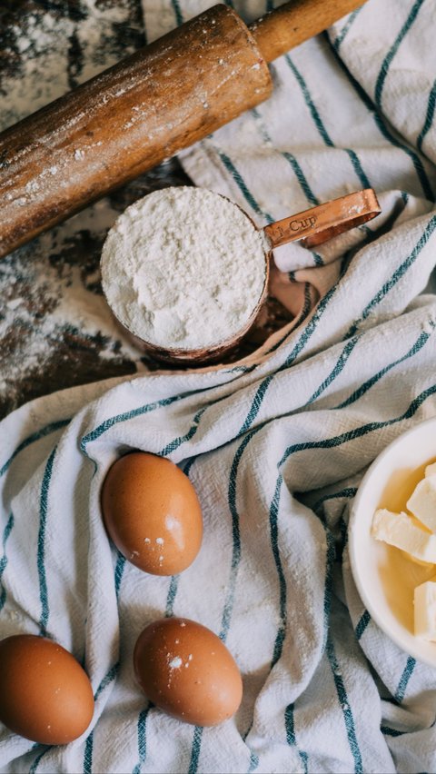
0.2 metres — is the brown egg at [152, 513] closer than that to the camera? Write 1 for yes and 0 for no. 0
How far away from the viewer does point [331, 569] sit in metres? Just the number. 0.55
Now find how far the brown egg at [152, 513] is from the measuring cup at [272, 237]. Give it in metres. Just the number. 0.13
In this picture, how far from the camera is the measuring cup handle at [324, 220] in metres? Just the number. 0.54
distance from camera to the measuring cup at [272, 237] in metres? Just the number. 0.55
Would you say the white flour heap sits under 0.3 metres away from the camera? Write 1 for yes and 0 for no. 0
